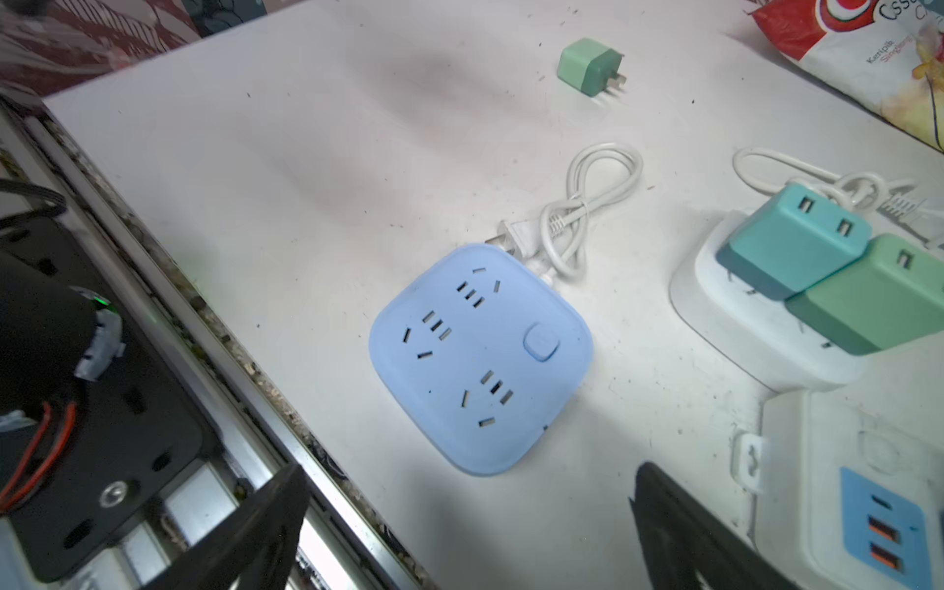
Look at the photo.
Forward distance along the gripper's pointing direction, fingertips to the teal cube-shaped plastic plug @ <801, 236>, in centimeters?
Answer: 9.1 cm
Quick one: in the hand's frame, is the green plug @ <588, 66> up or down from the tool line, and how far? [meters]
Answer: Up: 0.123 m
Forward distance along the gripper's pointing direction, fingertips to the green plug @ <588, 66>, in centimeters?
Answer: 30.4 cm
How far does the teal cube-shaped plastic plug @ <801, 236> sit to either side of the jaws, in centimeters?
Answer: Right: 16.2 cm
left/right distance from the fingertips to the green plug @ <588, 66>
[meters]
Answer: Right: 0.115 m
